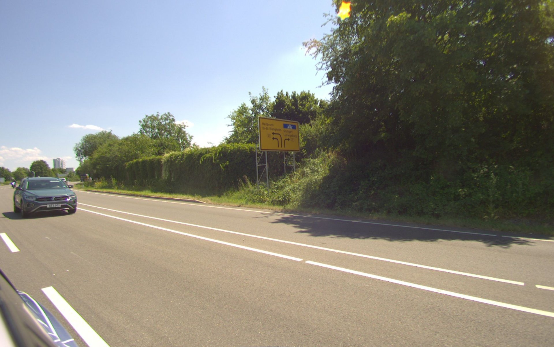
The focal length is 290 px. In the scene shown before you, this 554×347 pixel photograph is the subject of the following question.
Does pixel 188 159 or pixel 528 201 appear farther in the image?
pixel 188 159

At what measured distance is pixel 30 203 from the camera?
12.2 m

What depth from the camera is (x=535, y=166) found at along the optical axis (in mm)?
10303

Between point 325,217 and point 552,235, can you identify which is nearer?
point 552,235

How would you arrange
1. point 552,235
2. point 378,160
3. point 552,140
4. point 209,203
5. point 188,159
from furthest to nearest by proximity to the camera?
point 188,159 → point 209,203 → point 378,160 → point 552,140 → point 552,235

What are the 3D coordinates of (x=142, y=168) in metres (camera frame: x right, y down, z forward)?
(-13.11, -0.38, 28.96)

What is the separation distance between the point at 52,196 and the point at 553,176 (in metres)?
19.4

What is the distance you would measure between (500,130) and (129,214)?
16035 millimetres

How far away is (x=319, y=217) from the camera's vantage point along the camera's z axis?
10.4 meters

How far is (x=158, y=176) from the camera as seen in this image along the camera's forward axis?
1031 inches

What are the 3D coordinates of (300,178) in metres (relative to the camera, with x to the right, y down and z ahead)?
(1.59, 0.32, 16.57)

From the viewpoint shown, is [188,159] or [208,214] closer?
[208,214]

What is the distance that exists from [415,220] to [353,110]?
5822mm

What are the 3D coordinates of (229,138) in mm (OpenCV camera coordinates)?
(-3933, -3004, 26387)

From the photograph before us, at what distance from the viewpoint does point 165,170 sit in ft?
81.0

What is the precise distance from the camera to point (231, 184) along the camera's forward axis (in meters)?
18.9

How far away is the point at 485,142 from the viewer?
12.3 metres

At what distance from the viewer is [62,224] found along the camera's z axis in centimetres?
966

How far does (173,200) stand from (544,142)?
1783 centimetres

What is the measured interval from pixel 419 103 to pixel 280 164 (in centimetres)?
917

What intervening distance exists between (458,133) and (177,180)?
19.2 metres

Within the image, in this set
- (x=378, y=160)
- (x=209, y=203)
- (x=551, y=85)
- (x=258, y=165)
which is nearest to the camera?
(x=551, y=85)

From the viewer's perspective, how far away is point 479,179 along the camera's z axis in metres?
10.6
